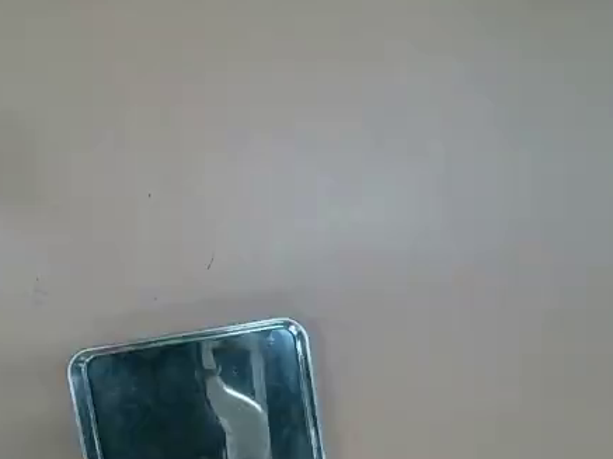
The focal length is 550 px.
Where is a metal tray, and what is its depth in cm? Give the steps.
Position in the image: (198, 421)
Edge pixels: (81, 439), (316, 404)
Apparent size = √((316 - 81)² + (439 - 404)²) = 238 px
Actual size ≈ 26.8 cm
Distance = focal length × actual size / apparent size = 550 × 26.8 / 238 = 61.9 cm
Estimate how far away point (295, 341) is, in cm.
60.3
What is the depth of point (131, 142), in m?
0.59
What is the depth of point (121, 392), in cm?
60.8
